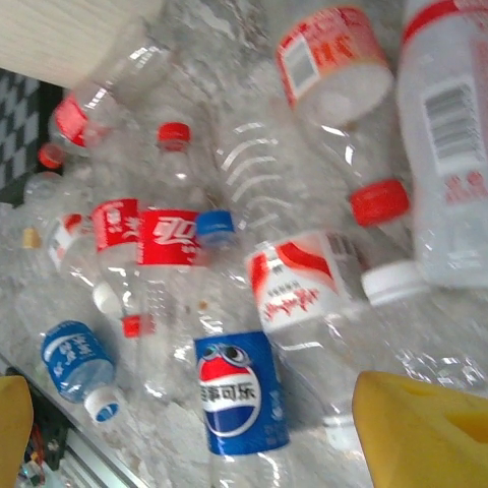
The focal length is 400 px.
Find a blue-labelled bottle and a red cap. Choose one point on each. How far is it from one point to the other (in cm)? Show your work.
Blue-labelled bottle: at (244, 419), depth ≈ 25.4 cm
Red cap: at (380, 202), depth ≈ 21.7 cm
Offset across the image ≈ 15.2 cm
Depth offset = 25.4 - 21.7 = 3.7 cm
Total distance = sqrt(offset across the image^2 + depth offset^2) = sqrt(15.2^2 + 3.7^2) = 15.6 cm
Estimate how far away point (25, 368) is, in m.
0.612
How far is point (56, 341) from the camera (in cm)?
43.6
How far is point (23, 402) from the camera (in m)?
0.091
